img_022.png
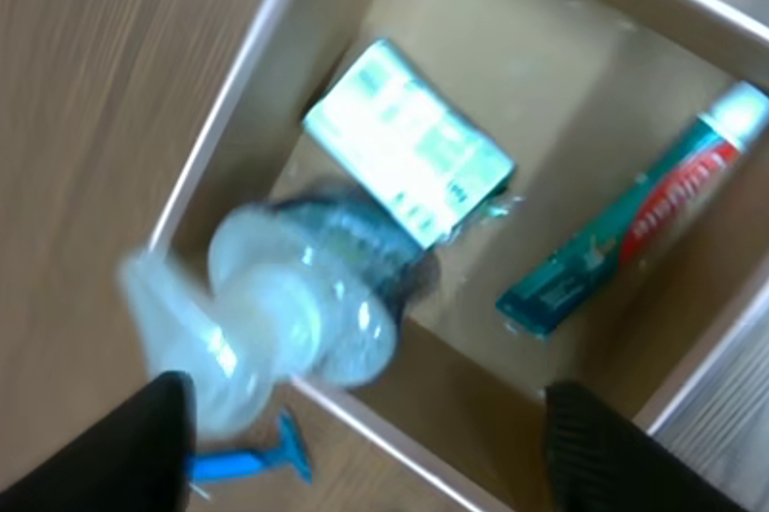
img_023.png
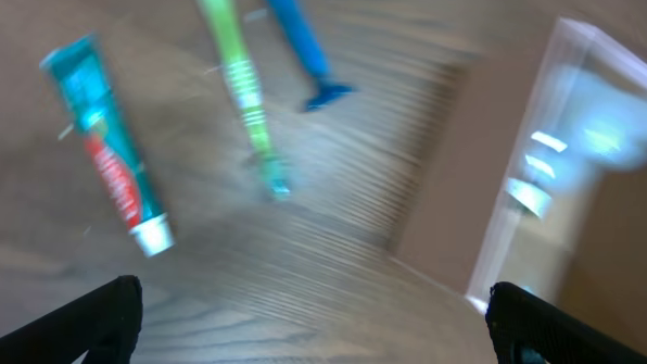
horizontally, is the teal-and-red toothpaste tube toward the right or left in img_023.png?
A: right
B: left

B: left

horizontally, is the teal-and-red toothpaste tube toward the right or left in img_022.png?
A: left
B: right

B: right

